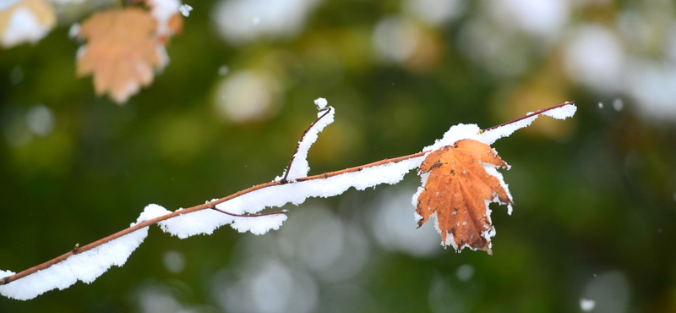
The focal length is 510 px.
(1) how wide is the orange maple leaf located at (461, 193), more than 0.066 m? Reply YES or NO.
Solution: NO
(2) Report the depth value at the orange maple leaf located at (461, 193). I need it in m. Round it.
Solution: 0.25 m
